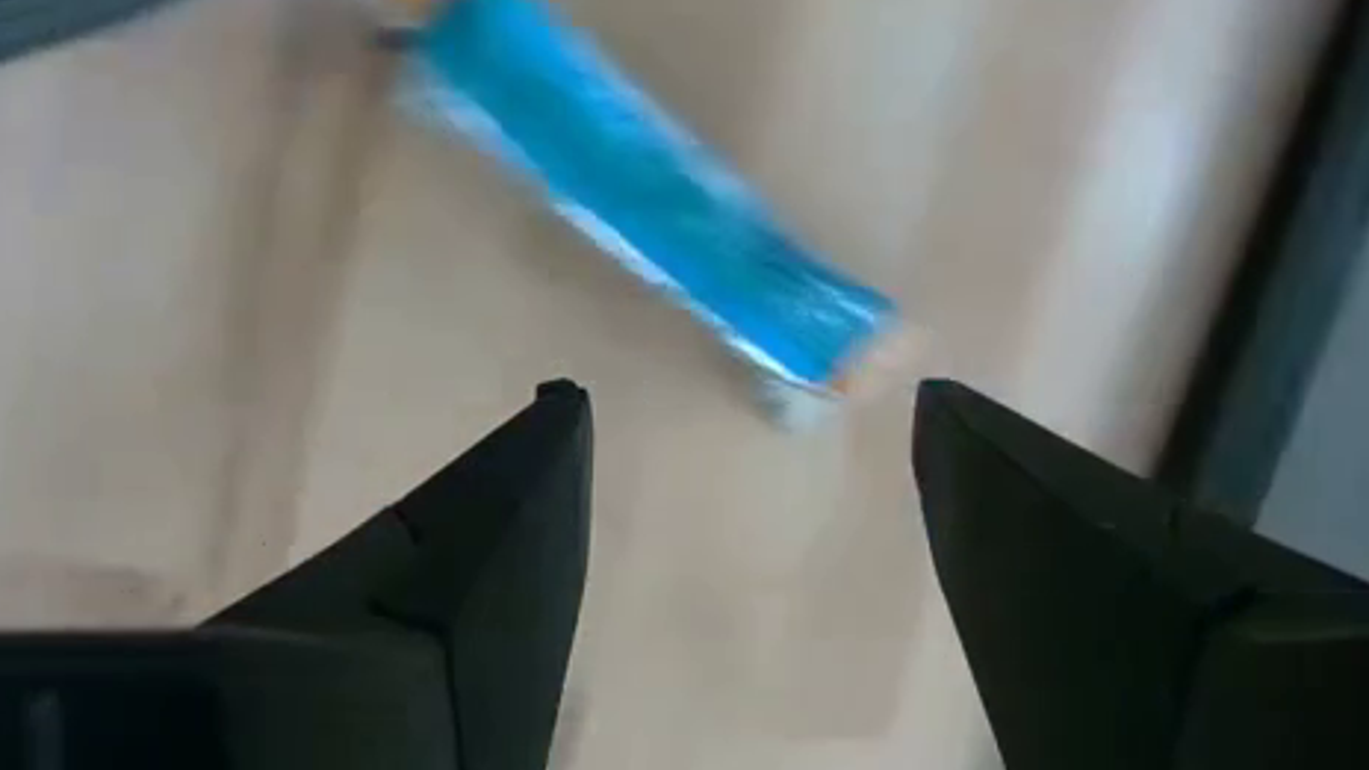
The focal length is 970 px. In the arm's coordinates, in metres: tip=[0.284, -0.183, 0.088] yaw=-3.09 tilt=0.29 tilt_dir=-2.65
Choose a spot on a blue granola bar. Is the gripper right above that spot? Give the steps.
Blue granola bar: pixel (629, 181)
Going straight down, the gripper lands at: (637, 274)
Offset right in the picture ≈ 0.000 m
Offset up in the picture ≈ 0.017 m
Picture right, in the arm's axes = (cos(yaw), sin(yaw)) = (cos(-3.09), sin(-3.09)) = (-0.999, -0.052)
Picture up, in the arm's axes = (-sin(yaw), cos(yaw)) = (0.052, -0.999)
Move = offset right · picture right + offset up · picture up = 0.000 · (-0.999, -0.052) + 0.017 · (0.052, -0.999) = (0.001, -0.017) m
New position = tip + move = (0.284, -0.183) + (0.001, -0.017) = (0.285, -0.200) m
Length of the move = √(0.001² + (-0.017)²) = 0.017 m
Lined up (within 0.02 m)? 0.017 < 0.02, so yes
